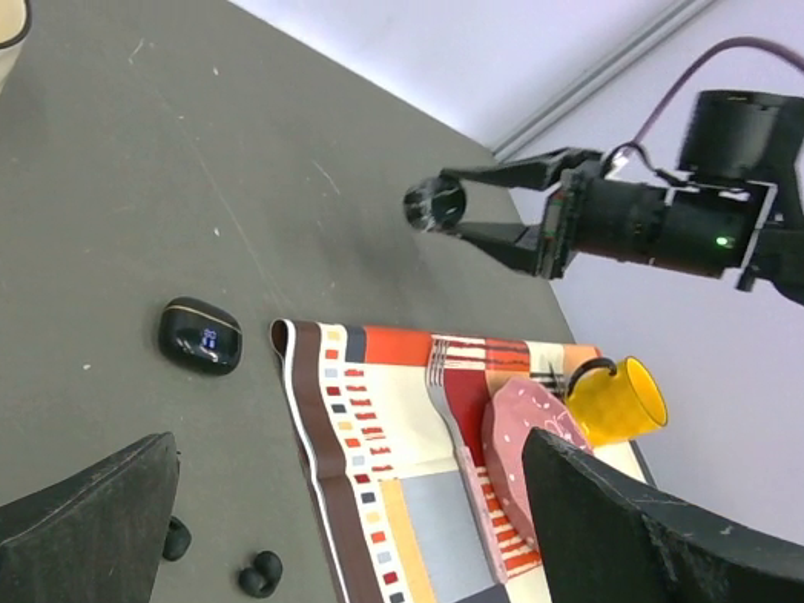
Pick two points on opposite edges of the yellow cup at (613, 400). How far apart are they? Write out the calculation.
Physical size ≈ 10.2 cm
Opposite edges: (598, 357), (628, 439)
Size in the image = √((628 − 598)² + (439 − 357)²) = 87 px
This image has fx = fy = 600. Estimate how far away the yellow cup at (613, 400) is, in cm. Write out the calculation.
Distance from the camera = focal length × physical size / size in the image = 600 × 10.2 / 87 = 70.3 cm
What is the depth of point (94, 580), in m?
0.10
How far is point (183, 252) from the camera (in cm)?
41.1
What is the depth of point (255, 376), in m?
0.41
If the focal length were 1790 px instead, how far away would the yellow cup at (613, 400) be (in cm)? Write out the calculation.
Distance from the camera = focal length × physical size / size in the image = 1790 × 10.2 / 87 = 209.9 cm
